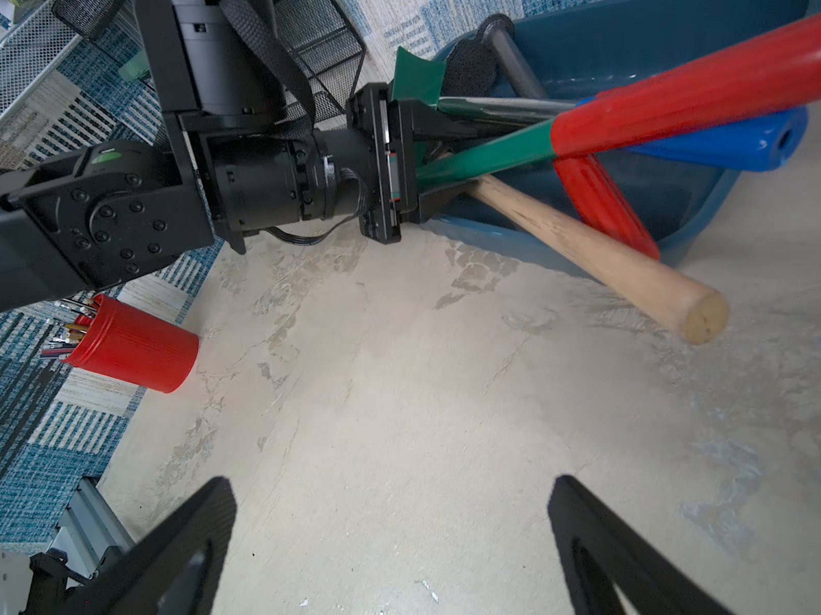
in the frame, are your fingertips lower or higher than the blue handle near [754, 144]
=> In the frame, the fingertips appear lower than the blue handle near [754, 144].
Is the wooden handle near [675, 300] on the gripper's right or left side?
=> Right.
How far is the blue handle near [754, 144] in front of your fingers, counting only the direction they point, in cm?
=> 9.8 centimeters or so.
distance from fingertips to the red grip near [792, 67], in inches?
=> The fingertips are 7.8 inches from the red grip near [792, 67].
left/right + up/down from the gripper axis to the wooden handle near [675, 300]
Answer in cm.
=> To line the gripper up with the wooden handle near [675, 300] in its own frame, it should move 12.1 centimeters right and 2.4 centimeters up.
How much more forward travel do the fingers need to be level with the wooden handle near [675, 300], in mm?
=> Around 72 millimeters forward.
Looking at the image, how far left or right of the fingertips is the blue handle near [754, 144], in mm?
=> About 152 millimeters right, I think.
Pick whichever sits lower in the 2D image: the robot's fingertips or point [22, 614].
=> Point [22, 614] is lower in the 2D image.
